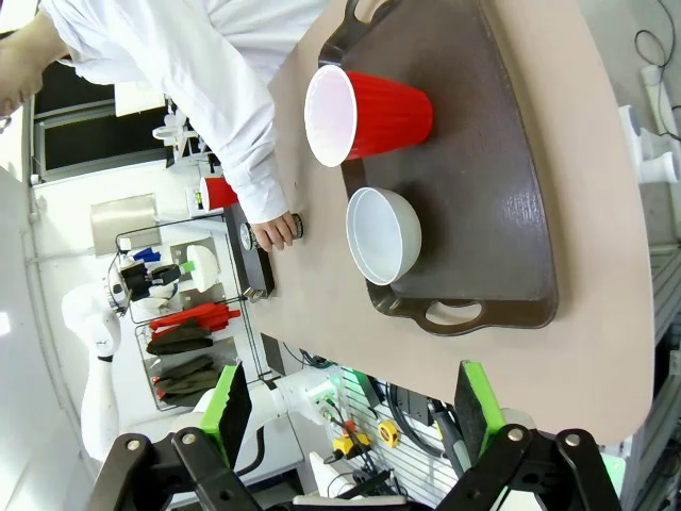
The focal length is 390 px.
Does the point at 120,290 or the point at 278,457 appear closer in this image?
the point at 120,290

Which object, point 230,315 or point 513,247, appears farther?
point 230,315

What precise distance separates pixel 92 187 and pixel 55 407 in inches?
105.73

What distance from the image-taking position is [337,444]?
1.03 m

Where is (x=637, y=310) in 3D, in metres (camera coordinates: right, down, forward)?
(0.226, 0.036, 0.238)

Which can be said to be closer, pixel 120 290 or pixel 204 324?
pixel 120 290

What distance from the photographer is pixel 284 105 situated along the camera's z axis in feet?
2.27

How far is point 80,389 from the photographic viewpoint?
12.257ft

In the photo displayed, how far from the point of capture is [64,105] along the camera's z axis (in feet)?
12.68

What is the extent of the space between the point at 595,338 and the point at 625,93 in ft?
3.69

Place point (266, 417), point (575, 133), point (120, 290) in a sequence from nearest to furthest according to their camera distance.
point (575, 133), point (120, 290), point (266, 417)

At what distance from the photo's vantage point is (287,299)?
0.91 meters

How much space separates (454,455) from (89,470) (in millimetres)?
4882

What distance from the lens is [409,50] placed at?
0.39 m

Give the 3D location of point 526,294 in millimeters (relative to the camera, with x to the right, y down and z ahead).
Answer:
(168, 28, 333)

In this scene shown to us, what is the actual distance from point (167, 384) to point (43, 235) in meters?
2.43

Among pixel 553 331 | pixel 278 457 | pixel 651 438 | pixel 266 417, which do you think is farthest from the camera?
pixel 278 457

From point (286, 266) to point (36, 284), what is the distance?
4.41 metres

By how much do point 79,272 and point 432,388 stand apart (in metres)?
4.78

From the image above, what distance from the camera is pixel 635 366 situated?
0.24 m

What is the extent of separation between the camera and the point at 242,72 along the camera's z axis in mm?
538

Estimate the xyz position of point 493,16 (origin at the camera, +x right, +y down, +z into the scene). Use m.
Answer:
(0.135, -0.227, 0.286)

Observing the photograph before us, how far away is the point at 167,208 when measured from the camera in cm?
446.9
